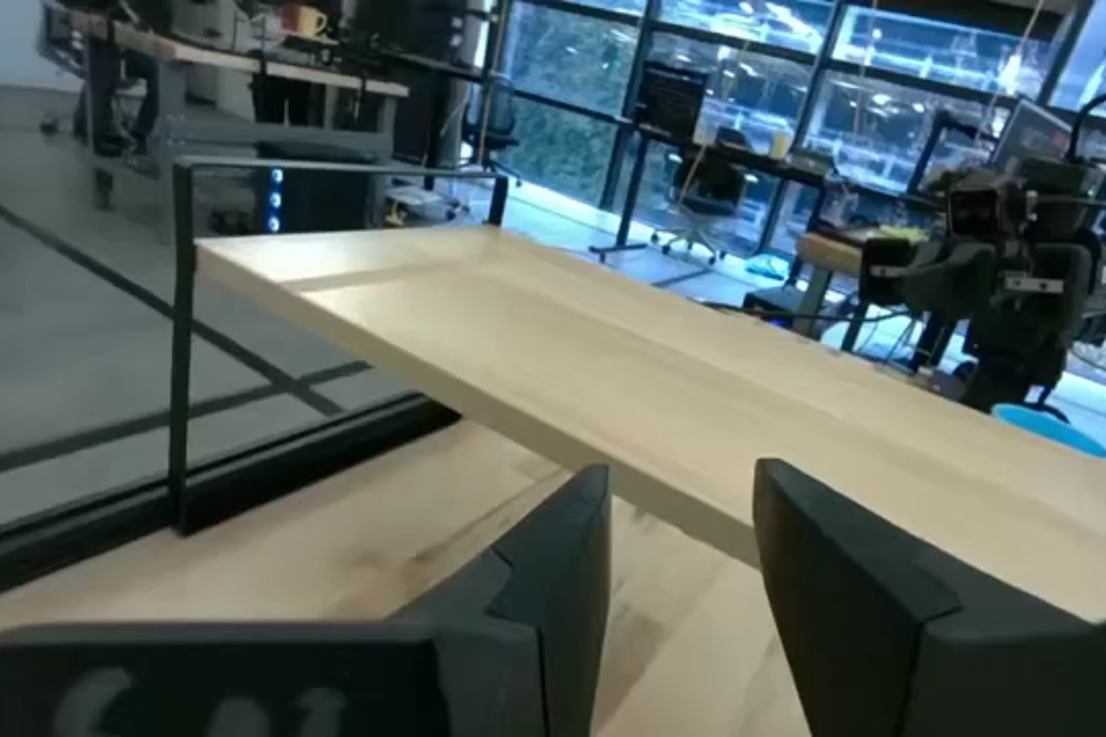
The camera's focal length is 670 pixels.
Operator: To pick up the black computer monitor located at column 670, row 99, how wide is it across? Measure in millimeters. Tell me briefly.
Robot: Around 422 millimetres, I'd say.
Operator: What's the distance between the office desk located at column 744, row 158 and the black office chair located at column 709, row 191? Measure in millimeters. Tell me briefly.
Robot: About 335 millimetres, straight-line.
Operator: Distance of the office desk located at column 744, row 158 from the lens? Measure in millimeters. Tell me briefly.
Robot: Estimated at 4291 millimetres.
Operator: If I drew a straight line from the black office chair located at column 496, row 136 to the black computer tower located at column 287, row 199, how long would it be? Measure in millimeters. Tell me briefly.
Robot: Estimated: 1946 millimetres.
